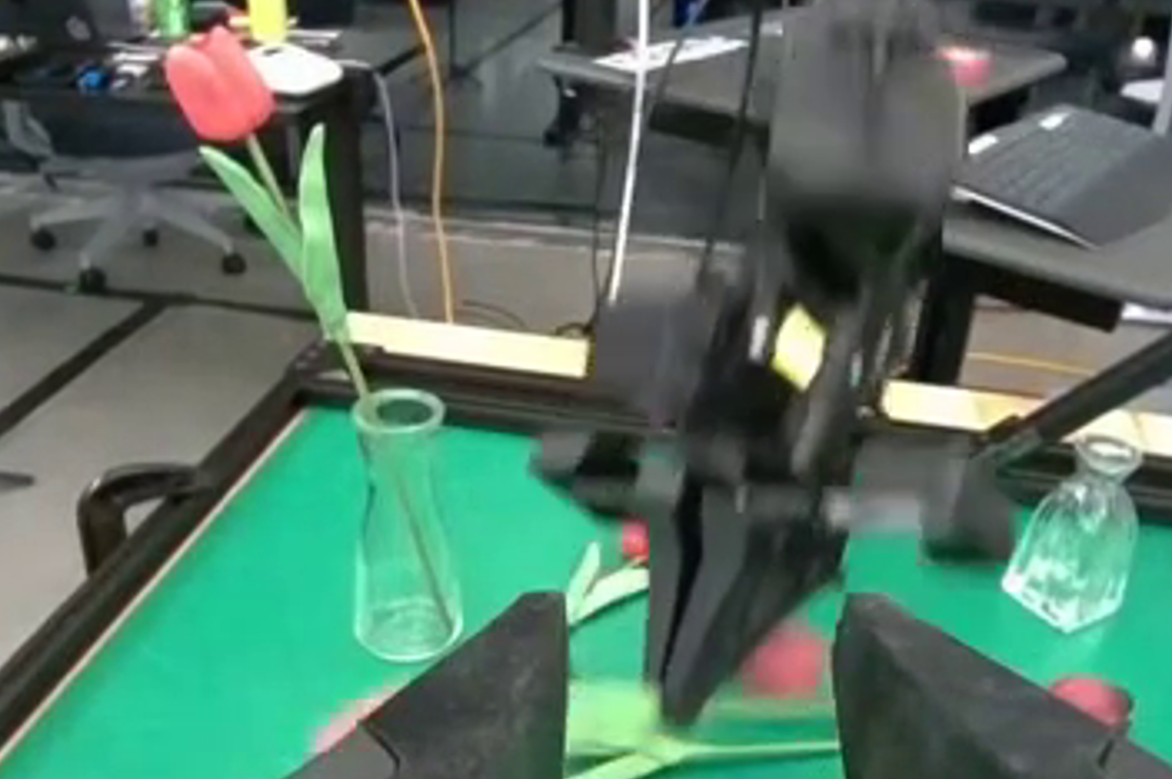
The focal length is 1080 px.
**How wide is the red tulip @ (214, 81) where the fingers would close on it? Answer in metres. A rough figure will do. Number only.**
0.04

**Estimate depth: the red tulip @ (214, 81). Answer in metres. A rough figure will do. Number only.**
0.46

